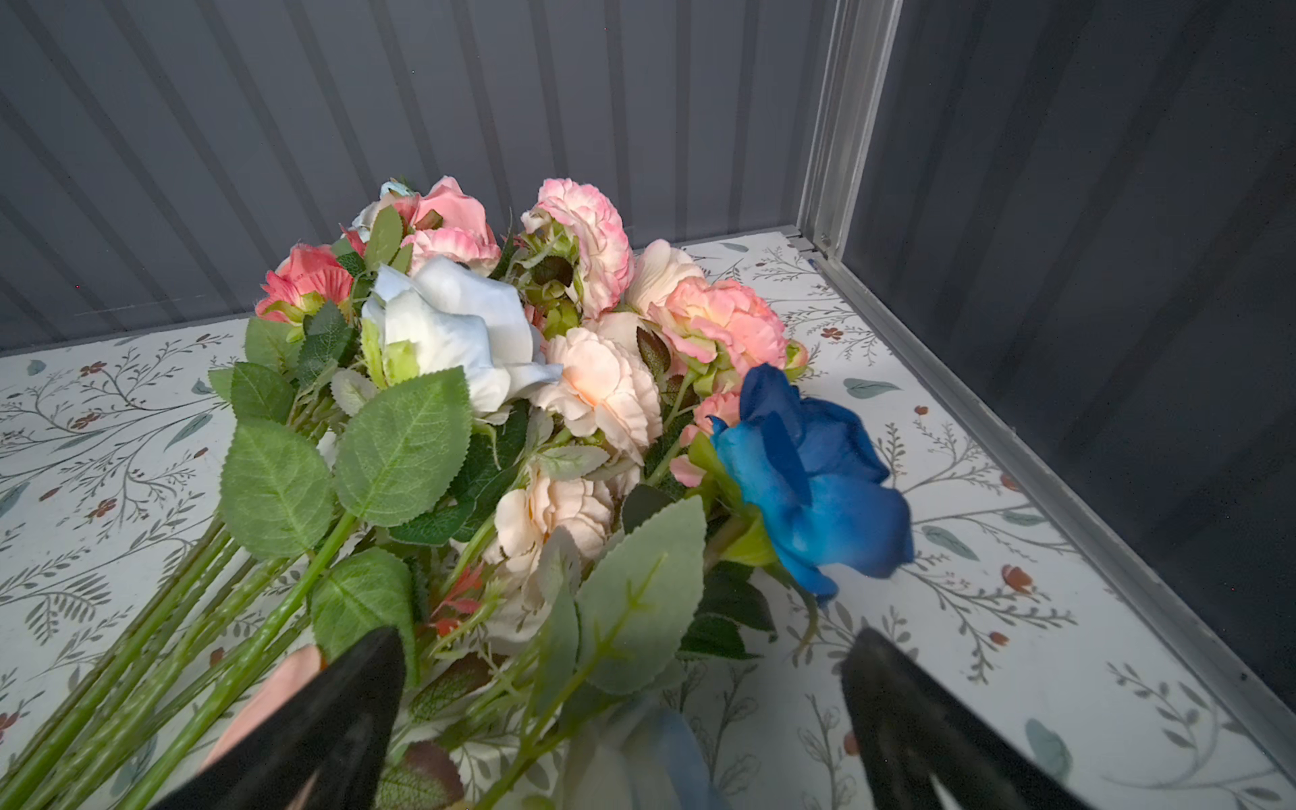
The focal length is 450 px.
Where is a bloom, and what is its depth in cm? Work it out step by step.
Location: (605, 392)
Endpoints: (582, 436), (624, 348)
Size in pixels = sqrt((624 - 582)^2 + (436 - 348)^2) = 98 px
Actual size ≈ 4.0 cm
Depth = focal length * actual size / size in pixels = 450 * 4.0 / 98 = 18.4 cm
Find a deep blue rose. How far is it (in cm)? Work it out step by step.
Location: (798, 457)
Endpoints: (759, 509), (871, 442)
Size in pixels = sqrt((871 - 759)^2 + (509 - 442)^2) = 131 px
Actual size ≈ 4.1 cm
Depth = focal length * actual size / size in pixels = 450 * 4.1 / 131 = 14.1 cm
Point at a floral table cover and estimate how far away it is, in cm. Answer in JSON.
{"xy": [1001, 611], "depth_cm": 18.9}
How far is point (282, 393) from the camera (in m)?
0.266
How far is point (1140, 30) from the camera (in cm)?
20.8
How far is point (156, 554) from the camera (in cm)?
24.3
